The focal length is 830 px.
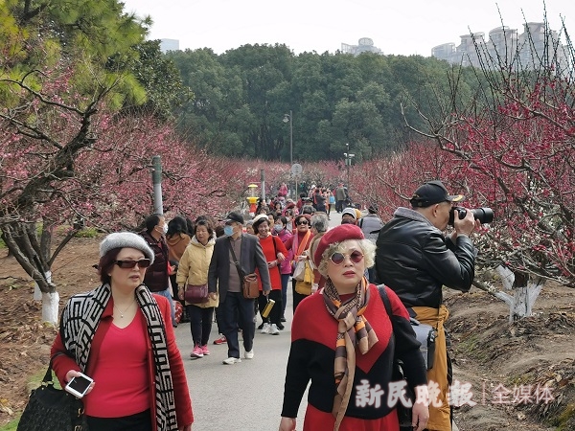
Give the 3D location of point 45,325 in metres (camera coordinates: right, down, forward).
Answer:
(-3.44, 1.56, 11.87)

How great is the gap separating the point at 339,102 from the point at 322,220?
64.5 metres

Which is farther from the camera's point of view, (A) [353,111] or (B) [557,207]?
(A) [353,111]

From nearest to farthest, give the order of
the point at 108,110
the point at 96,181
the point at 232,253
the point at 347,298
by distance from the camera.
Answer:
the point at 347,298 < the point at 232,253 < the point at 96,181 < the point at 108,110

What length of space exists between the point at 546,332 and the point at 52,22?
1162 cm

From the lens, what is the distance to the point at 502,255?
7.90 meters

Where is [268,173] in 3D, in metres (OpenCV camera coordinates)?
(-1.45, -3.23, 64.62)

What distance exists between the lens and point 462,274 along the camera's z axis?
443 cm

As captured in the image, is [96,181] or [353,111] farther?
[353,111]

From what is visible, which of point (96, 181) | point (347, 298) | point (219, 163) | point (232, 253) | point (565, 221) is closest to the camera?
point (347, 298)

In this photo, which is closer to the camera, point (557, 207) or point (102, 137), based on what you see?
point (557, 207)

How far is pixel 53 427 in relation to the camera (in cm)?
384

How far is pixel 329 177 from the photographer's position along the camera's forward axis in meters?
67.2

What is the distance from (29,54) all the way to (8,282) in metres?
7.52

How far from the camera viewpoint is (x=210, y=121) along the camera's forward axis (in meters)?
74.8

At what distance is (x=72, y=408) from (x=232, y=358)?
223 inches

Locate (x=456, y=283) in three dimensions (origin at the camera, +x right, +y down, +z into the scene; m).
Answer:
(0.90, 0.36, 4.43)

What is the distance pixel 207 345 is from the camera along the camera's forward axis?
1074cm

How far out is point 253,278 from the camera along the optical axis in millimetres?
9484

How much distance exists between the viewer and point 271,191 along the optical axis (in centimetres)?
6169

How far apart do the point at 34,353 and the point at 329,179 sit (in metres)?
57.4

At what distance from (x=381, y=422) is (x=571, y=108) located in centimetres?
308

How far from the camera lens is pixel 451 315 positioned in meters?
12.4
